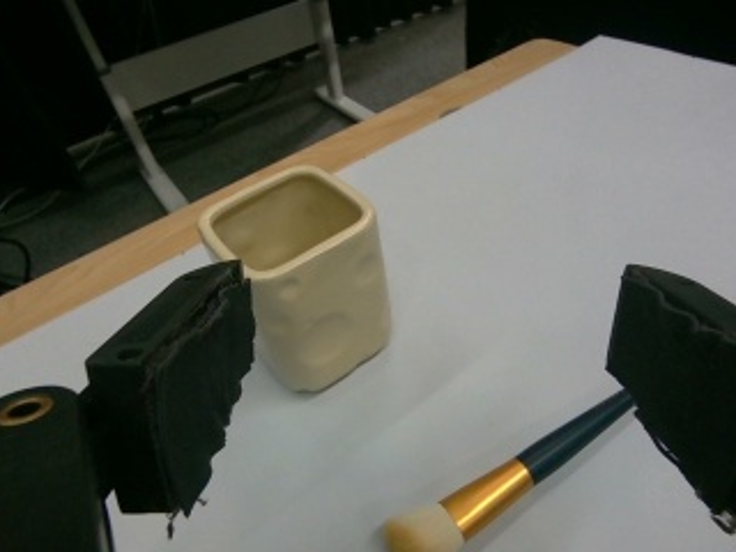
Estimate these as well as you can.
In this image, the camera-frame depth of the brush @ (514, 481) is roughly 24 centimeters.
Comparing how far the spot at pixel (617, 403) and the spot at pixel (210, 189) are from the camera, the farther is the spot at pixel (210, 189).
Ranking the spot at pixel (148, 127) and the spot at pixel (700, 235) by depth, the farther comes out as the spot at pixel (148, 127).
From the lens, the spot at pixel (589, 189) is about 42 centimeters away.
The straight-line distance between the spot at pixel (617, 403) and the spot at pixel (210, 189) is 155 centimeters.
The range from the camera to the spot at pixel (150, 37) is 163 centimeters.
